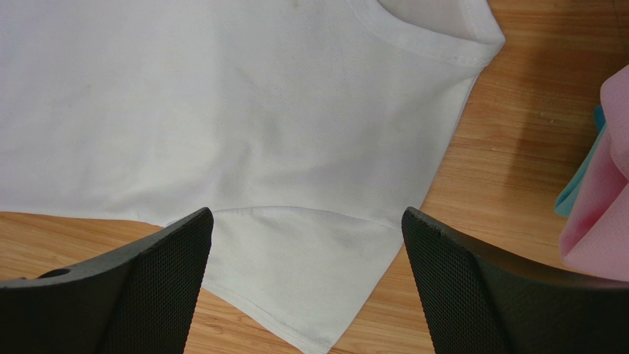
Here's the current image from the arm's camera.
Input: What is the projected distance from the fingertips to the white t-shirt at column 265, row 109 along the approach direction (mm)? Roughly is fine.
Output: Looks like 102 millimetres.
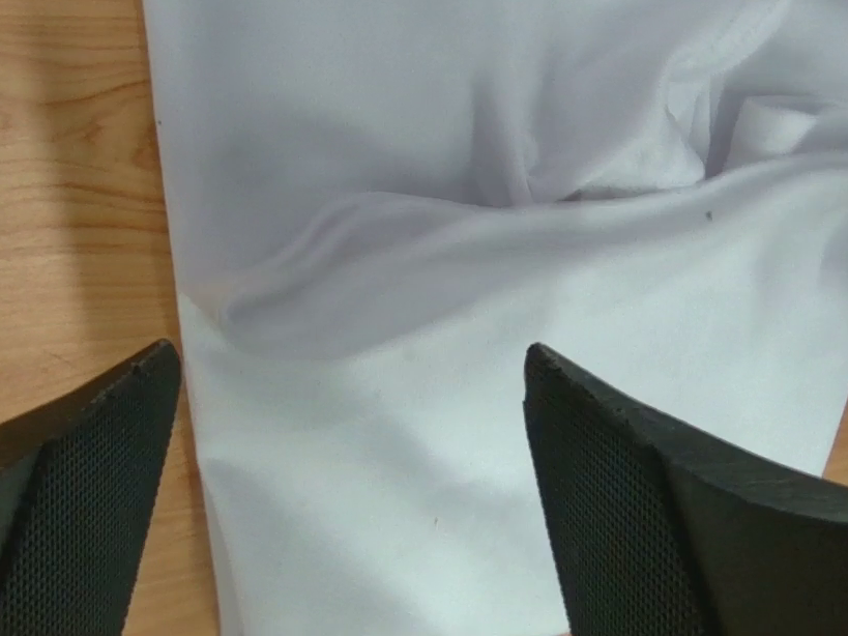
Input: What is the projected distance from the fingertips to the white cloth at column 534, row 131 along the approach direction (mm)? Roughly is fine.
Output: Looks like 78 millimetres.
